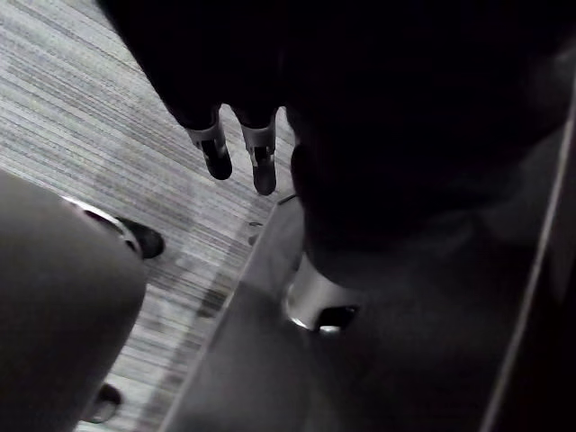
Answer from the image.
lens-to-spot at (39,105) distance (cm) ... 48.0
Euclidean the spot at (327,259)–the spot at (384,254) (cm) ... 2.0
the spot at (364,344) depth from viewpoint (cm) ... 12.2
measured depth of the spot at (51,90) (cm) ... 48.7
measured depth of the spot at (384,254) (cm) ... 8.5
the spot at (184,319) depth (cm) ... 55.7
distance between the spot at (51,90) and the spot at (103,63) (cm) ... 10.1
